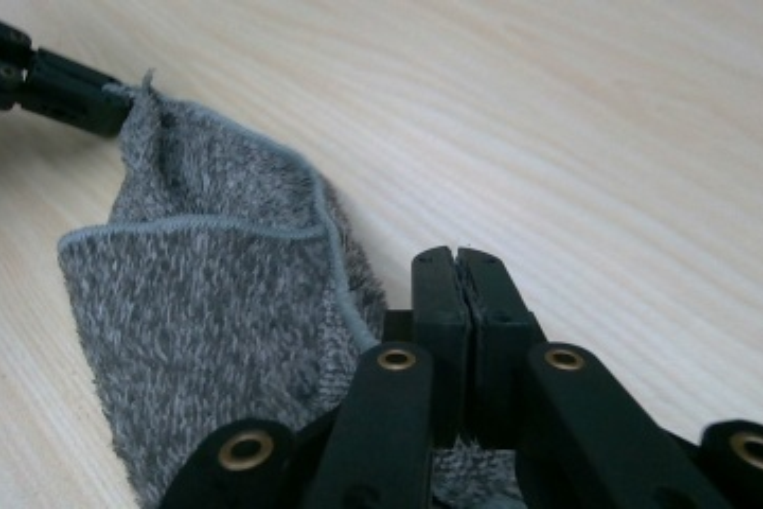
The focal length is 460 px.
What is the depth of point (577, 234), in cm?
20.6
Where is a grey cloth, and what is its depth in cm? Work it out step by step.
Location: (227, 300)
Edge pixels: (79, 326), (336, 201)
Apparent size = √((336 − 79)² + (326 − 201)²) = 286 px
True size ≈ 11.5 cm
Depth = focal length × true size ÷ apparent size = 460 × 11.5 ÷ 286 = 18.5 cm
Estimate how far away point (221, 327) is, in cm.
18.6
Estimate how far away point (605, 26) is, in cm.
26.6
